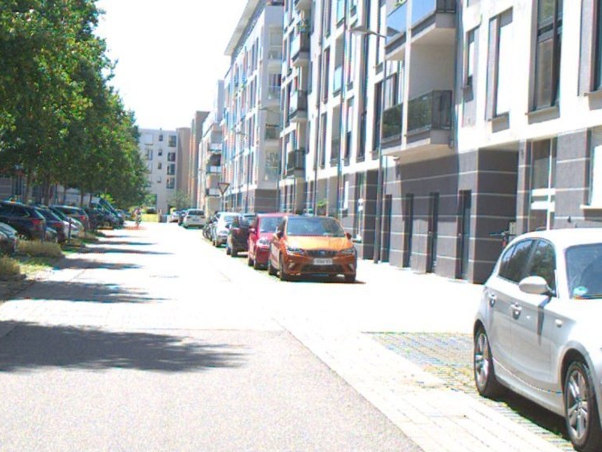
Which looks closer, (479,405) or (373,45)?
(479,405)

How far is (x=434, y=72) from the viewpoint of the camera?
37.1 m

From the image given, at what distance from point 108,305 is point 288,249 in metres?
9.41

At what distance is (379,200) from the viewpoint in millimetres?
43298

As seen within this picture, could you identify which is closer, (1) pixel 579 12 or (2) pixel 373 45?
(1) pixel 579 12

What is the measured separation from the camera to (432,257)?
119 feet

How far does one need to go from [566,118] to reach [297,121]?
4445 cm

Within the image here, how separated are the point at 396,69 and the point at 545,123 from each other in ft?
53.7

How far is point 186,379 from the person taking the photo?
1183 centimetres

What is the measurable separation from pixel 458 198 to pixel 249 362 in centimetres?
2046

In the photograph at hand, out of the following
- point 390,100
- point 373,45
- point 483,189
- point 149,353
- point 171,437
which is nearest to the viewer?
point 171,437

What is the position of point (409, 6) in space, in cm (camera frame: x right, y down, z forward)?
(305, -591, 3739)

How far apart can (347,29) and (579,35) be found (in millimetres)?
29064

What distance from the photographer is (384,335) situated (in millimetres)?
16923

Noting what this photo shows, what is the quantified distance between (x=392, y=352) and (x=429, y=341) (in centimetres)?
139

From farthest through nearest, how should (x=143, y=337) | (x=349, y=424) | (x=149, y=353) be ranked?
1. (x=143, y=337)
2. (x=149, y=353)
3. (x=349, y=424)

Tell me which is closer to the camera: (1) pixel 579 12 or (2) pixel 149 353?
(2) pixel 149 353

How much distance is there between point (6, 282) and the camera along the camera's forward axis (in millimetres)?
24870

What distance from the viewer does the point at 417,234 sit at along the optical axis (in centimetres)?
3798

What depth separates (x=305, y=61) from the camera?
219ft

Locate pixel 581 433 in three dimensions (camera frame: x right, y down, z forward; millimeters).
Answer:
(1882, 1338, 9083)

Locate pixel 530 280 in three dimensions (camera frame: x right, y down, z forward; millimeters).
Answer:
(1717, 386, 10031)

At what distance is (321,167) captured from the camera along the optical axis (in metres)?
59.2
